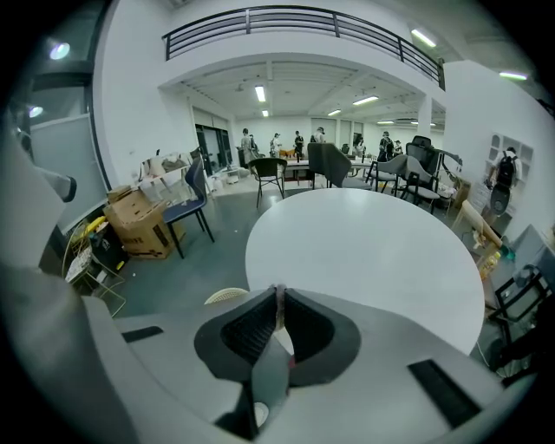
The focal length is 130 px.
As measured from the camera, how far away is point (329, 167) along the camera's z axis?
1.254 metres

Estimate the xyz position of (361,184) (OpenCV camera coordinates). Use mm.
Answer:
(904, -436, 1278)

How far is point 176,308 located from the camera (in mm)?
711

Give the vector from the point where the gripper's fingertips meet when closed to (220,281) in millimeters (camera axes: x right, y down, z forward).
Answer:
(-457, 403, 821)

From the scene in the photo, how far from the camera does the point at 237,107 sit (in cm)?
408.7

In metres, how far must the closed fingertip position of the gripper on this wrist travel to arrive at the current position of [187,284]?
1.174

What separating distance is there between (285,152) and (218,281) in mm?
6564

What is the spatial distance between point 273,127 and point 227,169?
125.45 inches

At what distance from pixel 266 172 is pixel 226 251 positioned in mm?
1117

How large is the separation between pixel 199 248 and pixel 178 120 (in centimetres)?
297.1

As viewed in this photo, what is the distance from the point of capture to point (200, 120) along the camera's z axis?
3.120 m

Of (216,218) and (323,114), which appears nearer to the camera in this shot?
(216,218)

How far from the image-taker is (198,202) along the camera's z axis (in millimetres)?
1148

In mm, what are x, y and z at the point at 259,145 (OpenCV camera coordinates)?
(-982, -3860, 5822)

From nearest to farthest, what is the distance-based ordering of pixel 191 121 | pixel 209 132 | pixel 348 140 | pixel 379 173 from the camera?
pixel 379 173, pixel 191 121, pixel 209 132, pixel 348 140

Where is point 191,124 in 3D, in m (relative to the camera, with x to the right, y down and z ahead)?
(-2.251, -2.525, 2.461)

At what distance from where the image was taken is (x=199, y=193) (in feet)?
3.653

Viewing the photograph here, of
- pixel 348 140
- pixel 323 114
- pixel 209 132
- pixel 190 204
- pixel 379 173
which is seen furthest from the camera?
pixel 348 140

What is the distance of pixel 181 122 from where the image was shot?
210.5cm

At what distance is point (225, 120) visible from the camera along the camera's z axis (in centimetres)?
470.2

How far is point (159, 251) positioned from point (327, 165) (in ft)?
6.623

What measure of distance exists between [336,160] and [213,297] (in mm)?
1382

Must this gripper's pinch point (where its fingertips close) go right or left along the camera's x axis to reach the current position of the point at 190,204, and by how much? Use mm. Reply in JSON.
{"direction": "left", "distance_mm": 878}

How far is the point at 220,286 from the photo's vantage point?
888 mm

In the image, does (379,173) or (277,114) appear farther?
(277,114)

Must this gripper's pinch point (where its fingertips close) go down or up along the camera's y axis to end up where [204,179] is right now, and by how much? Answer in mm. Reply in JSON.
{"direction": "up", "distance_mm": 442}

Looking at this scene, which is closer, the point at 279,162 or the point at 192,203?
the point at 192,203
